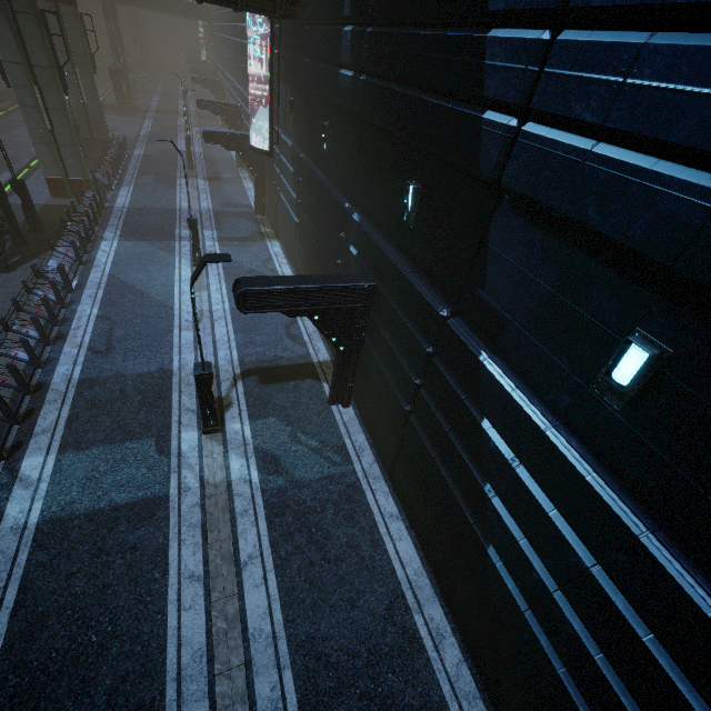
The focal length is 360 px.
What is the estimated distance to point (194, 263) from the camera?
59.3 feet

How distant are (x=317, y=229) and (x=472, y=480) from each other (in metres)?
11.2

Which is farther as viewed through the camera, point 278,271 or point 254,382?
point 278,271

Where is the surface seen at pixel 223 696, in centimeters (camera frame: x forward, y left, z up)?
(662, 245, -634)

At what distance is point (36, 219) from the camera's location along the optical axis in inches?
709

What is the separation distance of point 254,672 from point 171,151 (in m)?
40.1

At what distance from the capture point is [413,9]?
22.1 ft

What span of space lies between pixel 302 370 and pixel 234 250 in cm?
1057

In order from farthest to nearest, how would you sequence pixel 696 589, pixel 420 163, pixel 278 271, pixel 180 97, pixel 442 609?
1. pixel 180 97
2. pixel 278 271
3. pixel 442 609
4. pixel 420 163
5. pixel 696 589

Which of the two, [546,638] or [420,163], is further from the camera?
[420,163]

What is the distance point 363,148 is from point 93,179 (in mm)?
22954

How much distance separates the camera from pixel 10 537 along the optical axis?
803 centimetres

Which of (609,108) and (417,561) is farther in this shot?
(417,561)

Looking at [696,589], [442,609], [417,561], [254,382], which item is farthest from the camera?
[254,382]

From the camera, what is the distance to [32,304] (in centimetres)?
1264

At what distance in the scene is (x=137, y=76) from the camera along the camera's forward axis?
232 feet

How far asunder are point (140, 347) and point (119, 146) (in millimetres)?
24735

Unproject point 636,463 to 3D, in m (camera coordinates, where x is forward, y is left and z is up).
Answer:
(4.11, -3.24, -1.25)

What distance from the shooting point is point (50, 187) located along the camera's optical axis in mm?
21453

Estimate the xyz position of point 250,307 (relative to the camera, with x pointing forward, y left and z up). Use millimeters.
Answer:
(8664, 2559, 1178)

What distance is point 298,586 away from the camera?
8.18 metres

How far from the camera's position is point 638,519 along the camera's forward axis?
4039 millimetres

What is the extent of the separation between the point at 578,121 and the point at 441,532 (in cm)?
797
